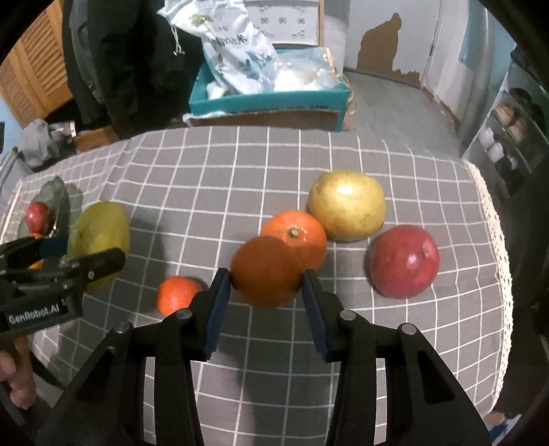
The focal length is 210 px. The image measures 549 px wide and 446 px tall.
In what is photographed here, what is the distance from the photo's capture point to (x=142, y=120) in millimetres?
654

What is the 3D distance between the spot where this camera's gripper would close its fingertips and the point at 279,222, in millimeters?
60

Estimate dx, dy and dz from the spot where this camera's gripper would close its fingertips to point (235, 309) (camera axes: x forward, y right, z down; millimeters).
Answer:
(59, -30, 47)

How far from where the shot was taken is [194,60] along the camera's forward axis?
423 millimetres

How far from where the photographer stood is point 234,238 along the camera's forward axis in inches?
8.76

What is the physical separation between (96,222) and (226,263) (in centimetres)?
13.1

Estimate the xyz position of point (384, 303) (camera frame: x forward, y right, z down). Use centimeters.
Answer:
(17.8, 12.0, 8.2)

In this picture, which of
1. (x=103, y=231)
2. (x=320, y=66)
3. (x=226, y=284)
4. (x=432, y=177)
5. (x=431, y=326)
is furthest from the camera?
(x=320, y=66)

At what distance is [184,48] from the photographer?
349mm

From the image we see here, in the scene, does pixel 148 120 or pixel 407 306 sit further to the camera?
pixel 148 120

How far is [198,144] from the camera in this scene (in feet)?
0.886

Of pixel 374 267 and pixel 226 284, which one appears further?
pixel 374 267

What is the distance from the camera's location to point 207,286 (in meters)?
0.198

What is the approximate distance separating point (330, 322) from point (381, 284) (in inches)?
4.80

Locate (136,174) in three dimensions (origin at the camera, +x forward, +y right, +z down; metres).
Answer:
(0.254, -0.181, -0.067)

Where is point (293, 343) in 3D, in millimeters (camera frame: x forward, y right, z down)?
(169, 25, 111)

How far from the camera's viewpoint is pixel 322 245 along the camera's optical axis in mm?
170

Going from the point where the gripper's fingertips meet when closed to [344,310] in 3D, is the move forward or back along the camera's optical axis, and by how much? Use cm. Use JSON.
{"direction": "back", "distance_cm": 5.3}

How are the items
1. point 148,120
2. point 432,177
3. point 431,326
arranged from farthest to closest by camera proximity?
1. point 148,120
2. point 432,177
3. point 431,326

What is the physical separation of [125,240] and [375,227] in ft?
0.719

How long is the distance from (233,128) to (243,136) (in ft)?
0.061

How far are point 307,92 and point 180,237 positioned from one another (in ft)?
1.177

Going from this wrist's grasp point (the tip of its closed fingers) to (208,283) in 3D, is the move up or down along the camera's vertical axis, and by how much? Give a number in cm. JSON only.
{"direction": "down", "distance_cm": 2.5}

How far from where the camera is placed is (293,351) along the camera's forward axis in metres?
0.165

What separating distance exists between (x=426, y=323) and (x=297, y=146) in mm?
260

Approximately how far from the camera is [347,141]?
0.814 feet

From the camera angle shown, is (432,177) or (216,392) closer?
(216,392)
